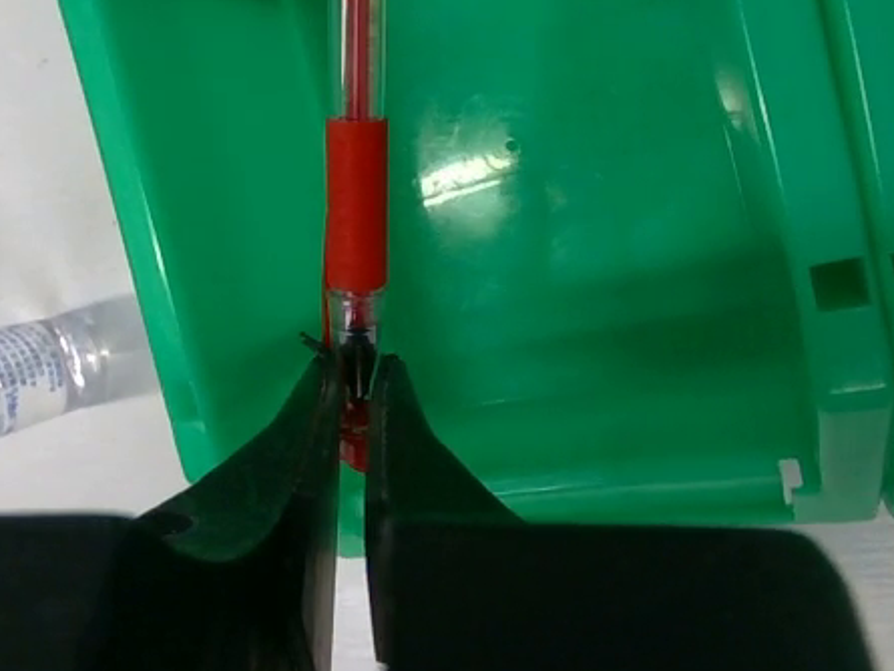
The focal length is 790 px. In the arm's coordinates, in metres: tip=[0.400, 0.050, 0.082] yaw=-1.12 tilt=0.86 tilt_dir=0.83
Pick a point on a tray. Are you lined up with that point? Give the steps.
Tray: pixel (575, 203)
Spot straight below the gripper: (463, 332)
Error right in the image ≈ 0.028 m
Error up in the image ≈ 0.033 m
Image right, in the arm's axes = (cos(yaw), sin(yaw)) = (cos(-1.12), sin(-1.12)) = (0.436, -0.900)
Image up, in the arm's axes = (-sin(yaw), cos(yaw)) = (0.900, 0.436)
Move = error right × image right + error up × image up = 0.028 × (0.436, -0.900) + 0.033 × (0.900, 0.436) = (0.042, -0.011) m
Target = tip + move = (0.400, 0.050) + (0.042, -0.011) = (0.442, 0.039) m
Distance to move = √(0.042² + (-0.011)²) = 0.043 m
Lined up (within 0.02 m)? 0.043 ≥ 0.02, so no
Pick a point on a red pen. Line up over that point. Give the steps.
Red pen: pixel (354, 203)
Spot straight below the gripper: (463, 332)
Error right in the image ≈ 0.006 m (as if seen from straight overhead; perspective puts the point's pixel left of the landing spot)
Error up in the image ≈ 0.033 m
Image right, in the arm's axes = (cos(yaw), sin(yaw)) = (cos(-1.12), sin(-1.12)) = (0.436, -0.900)
Image up, in the arm's axes = (-sin(yaw), cos(yaw)) = (0.900, 0.436)
Move = error right × image right + error up × image up = 0.006 × (0.436, -0.900) + 0.033 × (0.900, 0.436) = (0.032, 0.009) m
Target = tip + move = (0.400, 0.050) + (0.032, 0.009) = (0.432, 0.059) m
Distance to move = √(0.032² + 0.009²) = 0.033 m
Already lined up (within 0.02 m)? 0.033 ≥ 0.02, so no
